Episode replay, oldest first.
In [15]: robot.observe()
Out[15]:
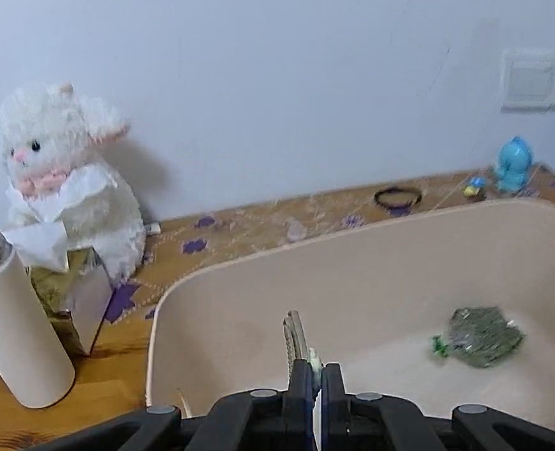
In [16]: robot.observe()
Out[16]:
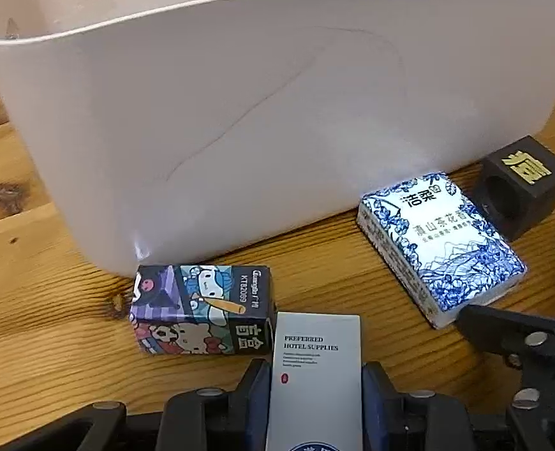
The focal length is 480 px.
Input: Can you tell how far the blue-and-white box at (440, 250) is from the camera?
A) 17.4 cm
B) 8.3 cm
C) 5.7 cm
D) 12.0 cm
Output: A) 17.4 cm
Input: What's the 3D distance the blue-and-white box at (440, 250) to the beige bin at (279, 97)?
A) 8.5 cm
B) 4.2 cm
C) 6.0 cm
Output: A) 8.5 cm
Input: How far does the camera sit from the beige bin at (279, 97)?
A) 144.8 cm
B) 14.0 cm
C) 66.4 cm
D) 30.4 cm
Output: B) 14.0 cm
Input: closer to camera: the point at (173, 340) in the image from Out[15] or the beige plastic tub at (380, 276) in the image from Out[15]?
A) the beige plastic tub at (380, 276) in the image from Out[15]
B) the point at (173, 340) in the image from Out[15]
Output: B) the point at (173, 340) in the image from Out[15]
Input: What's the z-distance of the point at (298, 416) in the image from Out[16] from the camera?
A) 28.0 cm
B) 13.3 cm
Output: B) 13.3 cm
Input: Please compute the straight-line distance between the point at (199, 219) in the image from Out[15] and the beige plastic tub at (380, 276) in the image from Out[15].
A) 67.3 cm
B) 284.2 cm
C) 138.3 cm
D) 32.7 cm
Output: D) 32.7 cm
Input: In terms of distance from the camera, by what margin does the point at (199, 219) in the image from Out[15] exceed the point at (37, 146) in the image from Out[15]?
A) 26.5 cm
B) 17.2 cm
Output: B) 17.2 cm
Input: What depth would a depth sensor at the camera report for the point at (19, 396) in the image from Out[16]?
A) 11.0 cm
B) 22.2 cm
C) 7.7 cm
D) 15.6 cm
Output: D) 15.6 cm
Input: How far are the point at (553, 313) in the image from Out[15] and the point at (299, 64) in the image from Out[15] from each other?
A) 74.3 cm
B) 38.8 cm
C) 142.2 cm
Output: B) 38.8 cm
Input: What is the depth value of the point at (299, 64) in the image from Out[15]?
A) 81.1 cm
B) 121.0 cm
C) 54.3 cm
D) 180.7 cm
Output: C) 54.3 cm
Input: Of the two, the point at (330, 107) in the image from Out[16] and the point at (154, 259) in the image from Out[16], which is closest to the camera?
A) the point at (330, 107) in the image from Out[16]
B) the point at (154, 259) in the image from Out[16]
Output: A) the point at (330, 107) in the image from Out[16]
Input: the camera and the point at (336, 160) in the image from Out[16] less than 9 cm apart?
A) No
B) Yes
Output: A) No
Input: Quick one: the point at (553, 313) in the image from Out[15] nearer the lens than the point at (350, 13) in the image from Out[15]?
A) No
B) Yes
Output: B) Yes
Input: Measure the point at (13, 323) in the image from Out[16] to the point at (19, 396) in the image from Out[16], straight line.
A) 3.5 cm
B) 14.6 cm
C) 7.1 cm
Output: A) 3.5 cm
